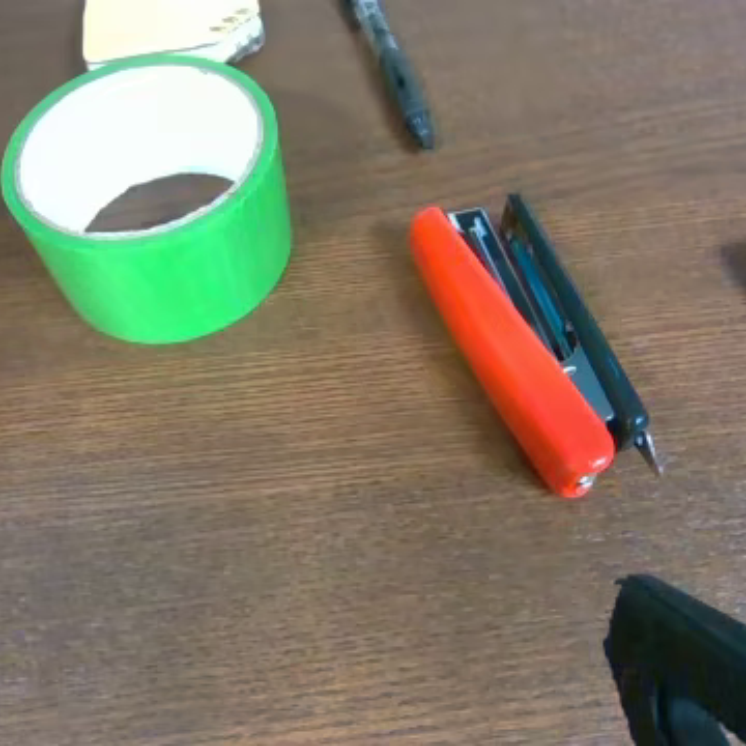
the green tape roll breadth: 8 centimetres.
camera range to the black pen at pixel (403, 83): 28 centimetres.
